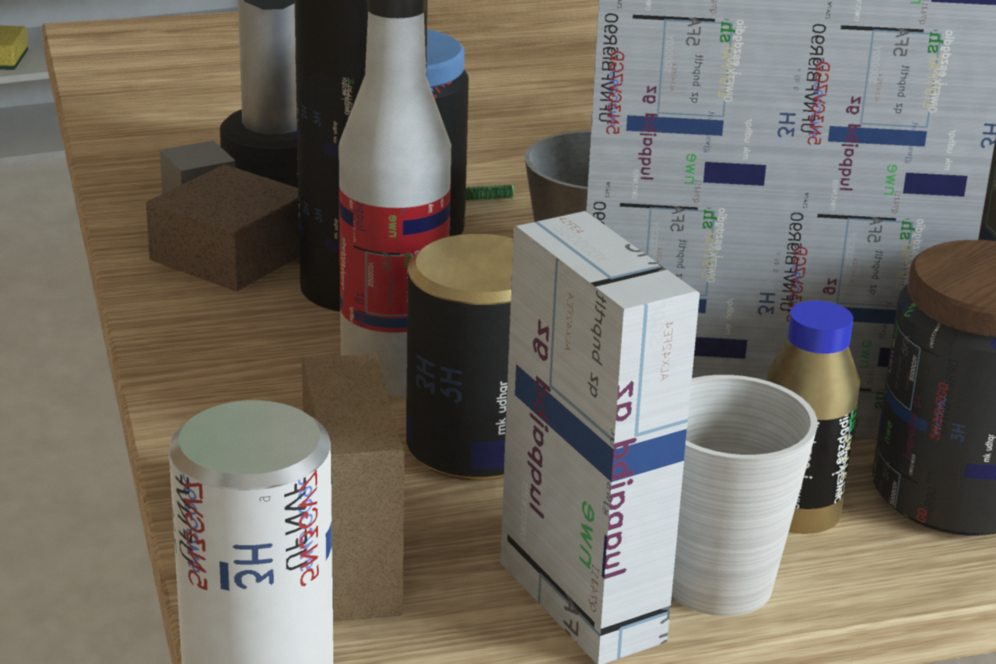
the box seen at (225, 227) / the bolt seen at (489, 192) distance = 0.210 m
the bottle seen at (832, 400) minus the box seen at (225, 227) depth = -0.231 m
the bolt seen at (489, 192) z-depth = 1.273 m
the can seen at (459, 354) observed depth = 0.939 m
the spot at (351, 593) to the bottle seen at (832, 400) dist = 0.248 m
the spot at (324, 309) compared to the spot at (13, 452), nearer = the spot at (324, 309)
